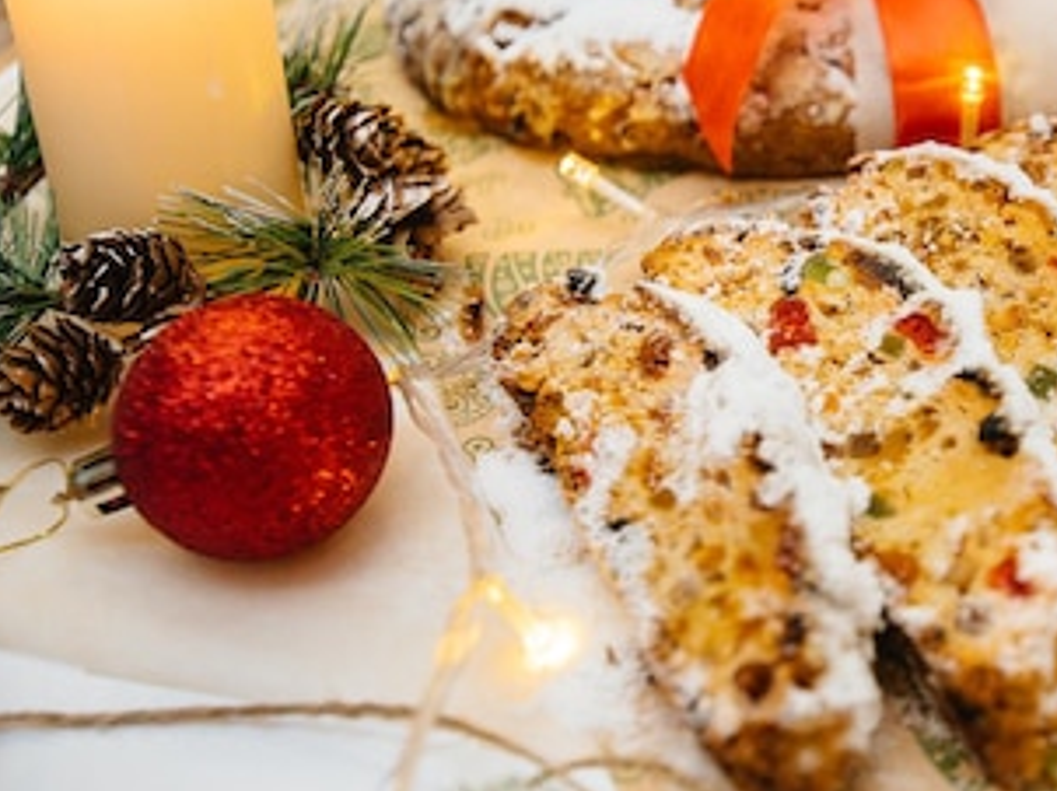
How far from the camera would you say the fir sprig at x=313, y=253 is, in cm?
Looks like 67.1 centimeters.
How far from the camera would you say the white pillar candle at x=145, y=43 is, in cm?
Looks like 64.2 centimeters.
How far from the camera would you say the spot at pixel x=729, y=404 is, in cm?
Looks like 60.4 centimeters.
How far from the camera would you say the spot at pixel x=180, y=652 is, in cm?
Looks like 59.6 centimeters.
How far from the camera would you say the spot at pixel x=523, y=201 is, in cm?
Looks like 74.6 centimeters.
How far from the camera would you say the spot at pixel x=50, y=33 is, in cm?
Looks like 63.8 centimeters.
